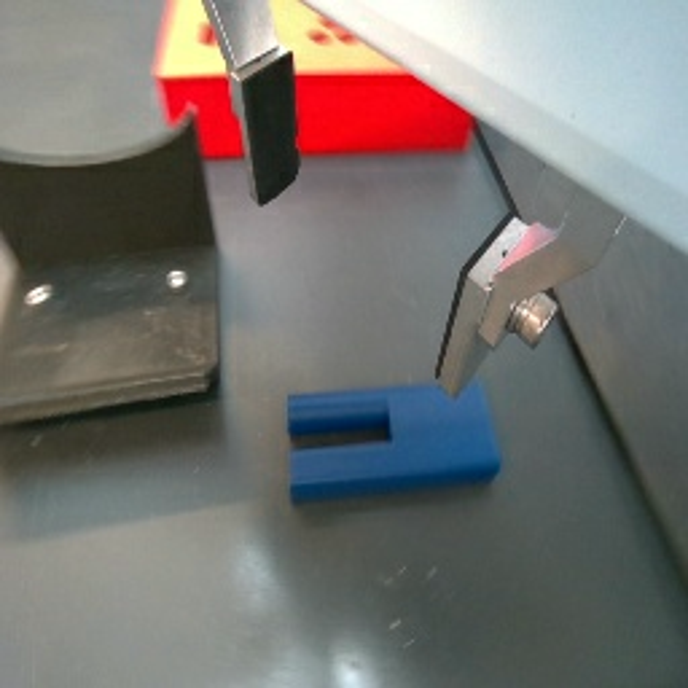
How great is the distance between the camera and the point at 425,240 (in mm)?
286

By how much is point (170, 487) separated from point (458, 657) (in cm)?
14.0

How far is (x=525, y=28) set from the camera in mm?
63

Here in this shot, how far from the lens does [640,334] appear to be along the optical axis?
0.715 feet

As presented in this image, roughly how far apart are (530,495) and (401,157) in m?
0.211

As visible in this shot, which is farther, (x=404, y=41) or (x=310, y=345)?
(x=310, y=345)

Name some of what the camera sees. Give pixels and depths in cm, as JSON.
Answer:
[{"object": "red board", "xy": [337, 100], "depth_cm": 30.0}, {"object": "fixture", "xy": [103, 278], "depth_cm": 24.7}]

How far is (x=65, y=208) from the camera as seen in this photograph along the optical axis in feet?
0.756

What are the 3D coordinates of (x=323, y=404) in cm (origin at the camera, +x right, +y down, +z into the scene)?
(-0.6, 2.2, 20.8)

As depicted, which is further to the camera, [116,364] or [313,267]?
[313,267]

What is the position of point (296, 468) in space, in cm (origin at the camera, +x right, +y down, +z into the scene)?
(-1.8, 4.3, 19.1)

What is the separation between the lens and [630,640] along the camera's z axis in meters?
0.177

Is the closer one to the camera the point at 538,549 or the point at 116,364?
the point at 538,549

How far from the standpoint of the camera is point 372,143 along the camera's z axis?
0.323 meters

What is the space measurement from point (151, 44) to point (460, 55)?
16.30 inches

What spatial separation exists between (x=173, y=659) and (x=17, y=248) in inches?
7.71

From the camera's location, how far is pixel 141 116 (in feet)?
1.106

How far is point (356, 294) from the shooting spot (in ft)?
0.855
